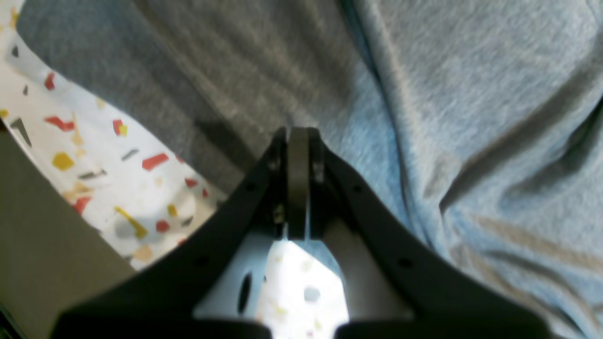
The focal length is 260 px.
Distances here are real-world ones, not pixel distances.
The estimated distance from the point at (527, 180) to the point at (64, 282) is 34.2 cm.
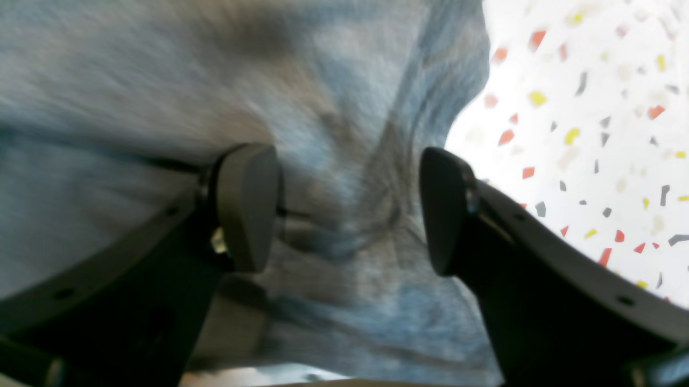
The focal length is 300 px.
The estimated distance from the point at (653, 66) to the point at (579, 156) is 7.5 cm.
